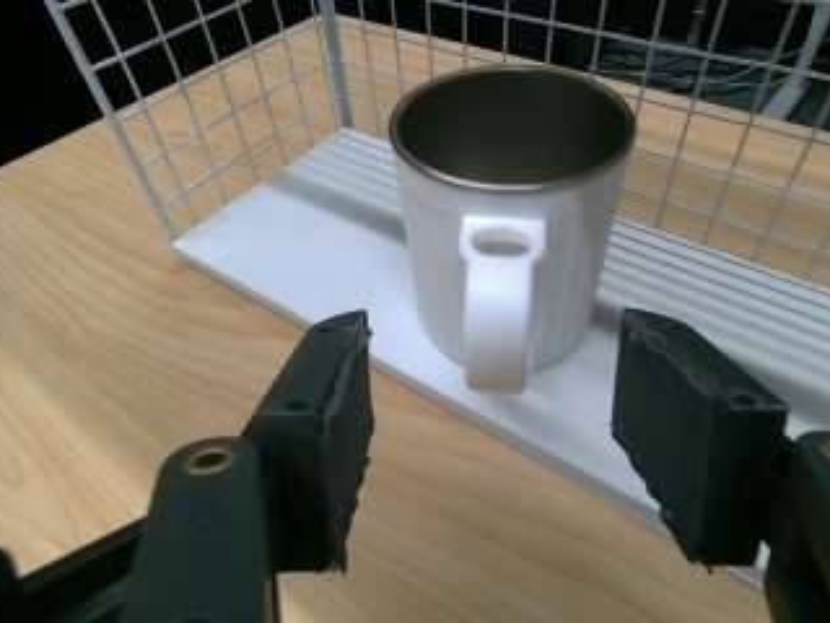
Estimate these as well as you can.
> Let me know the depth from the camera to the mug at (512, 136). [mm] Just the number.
247
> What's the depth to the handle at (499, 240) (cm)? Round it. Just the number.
18
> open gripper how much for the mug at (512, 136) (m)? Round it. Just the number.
0.07
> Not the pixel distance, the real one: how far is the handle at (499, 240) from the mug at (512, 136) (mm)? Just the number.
87
